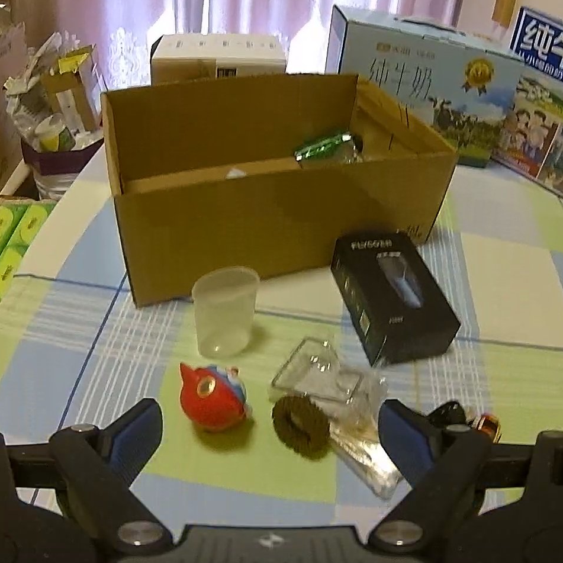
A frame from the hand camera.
direct distance the red toy seen at (214, 400)–the open cardboard box seen at (277, 202) (millimeters): 172
the open cardboard box seen at (277, 202) range from camera (millimeters): 365
object width the red toy seen at (214, 400) (millimeters): 46
the frosted plastic cup seen at (224, 311) span across (millimeters): 49
distance from the black carton seen at (392, 298) to the frosted plastic cup seen at (224, 311) (millimeters): 145
farther of the frosted plastic cup seen at (224, 311) and the red toy seen at (214, 400): frosted plastic cup
the black carton seen at (392, 298) distance from viewpoint (millimeters): 375
real length of the frosted plastic cup seen at (224, 311) (millimeters): 74
